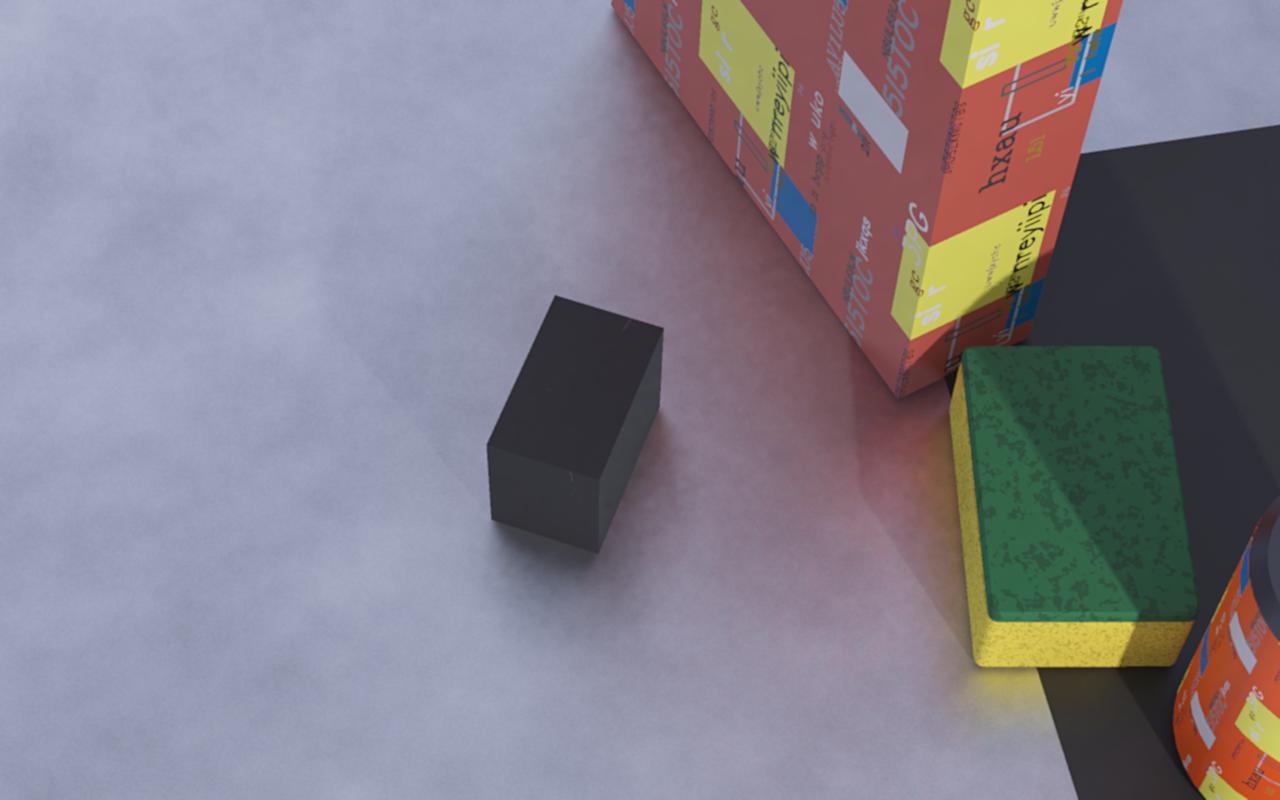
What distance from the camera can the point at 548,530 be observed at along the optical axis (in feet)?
2.55

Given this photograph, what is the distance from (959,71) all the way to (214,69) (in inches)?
13.01

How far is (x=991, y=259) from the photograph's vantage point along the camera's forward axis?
0.77 m

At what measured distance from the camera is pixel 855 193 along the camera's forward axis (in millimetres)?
773

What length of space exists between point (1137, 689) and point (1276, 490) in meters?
0.09

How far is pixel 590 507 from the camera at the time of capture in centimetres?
75.5

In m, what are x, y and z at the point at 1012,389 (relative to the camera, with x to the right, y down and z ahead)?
(0.121, -0.003, 0.772)

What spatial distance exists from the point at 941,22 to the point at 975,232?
9.6cm

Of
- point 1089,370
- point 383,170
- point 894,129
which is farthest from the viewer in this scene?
point 383,170

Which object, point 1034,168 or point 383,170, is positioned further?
point 383,170

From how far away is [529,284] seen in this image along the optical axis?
837 millimetres

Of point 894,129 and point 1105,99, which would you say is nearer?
point 894,129

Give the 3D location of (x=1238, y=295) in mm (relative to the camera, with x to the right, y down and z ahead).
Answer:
(212, -37, 840)

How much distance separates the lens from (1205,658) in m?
0.71

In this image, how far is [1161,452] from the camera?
0.76 m

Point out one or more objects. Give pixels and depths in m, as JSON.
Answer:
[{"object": "block", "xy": [575, 423], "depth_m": 0.750}]

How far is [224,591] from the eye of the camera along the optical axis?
768 millimetres
